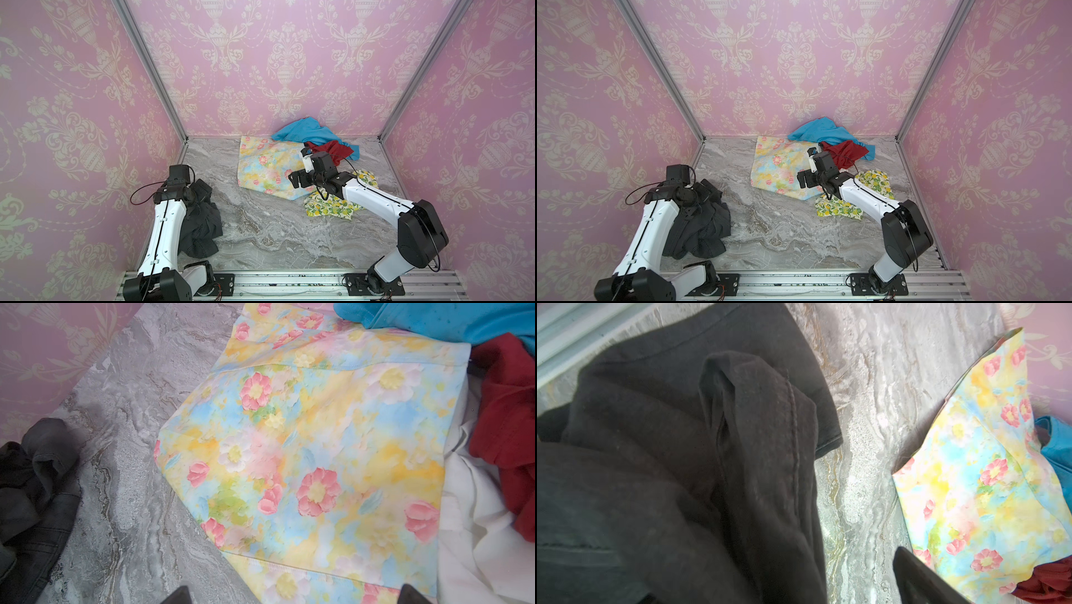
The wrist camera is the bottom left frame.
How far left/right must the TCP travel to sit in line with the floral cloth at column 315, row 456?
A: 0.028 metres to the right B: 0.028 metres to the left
A: 0.028 metres to the right
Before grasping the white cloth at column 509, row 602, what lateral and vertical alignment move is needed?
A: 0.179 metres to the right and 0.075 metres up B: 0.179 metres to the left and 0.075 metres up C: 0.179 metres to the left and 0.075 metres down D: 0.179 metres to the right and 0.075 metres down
D: 0.179 metres to the right and 0.075 metres down
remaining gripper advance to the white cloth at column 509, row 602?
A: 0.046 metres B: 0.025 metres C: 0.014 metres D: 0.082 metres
A: 0.046 metres
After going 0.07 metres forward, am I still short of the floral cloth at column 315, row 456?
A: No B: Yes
B: Yes
